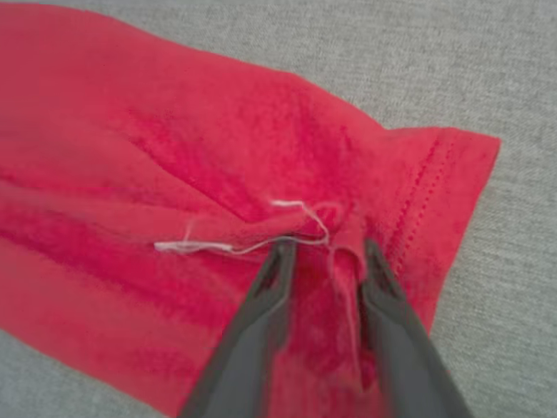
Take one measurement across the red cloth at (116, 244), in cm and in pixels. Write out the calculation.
Real size ~ 13.5 cm
Edges: (77, 368), (179, 46)
Size in the image = sqrt((179 - 77)**2 + (368 - 46)**2) = 338 px
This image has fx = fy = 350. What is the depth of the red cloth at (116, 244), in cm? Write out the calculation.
Depth = focal length * real size / size in the image = 350 * 13.5 / 338 = 14.0 cm
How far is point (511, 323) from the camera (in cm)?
10.5
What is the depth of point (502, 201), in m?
0.112
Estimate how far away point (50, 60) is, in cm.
15.9
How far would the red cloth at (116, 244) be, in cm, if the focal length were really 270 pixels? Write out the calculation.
Depth = focal length * real size / size in the image = 270 * 13.5 / 338 = 10.8 cm
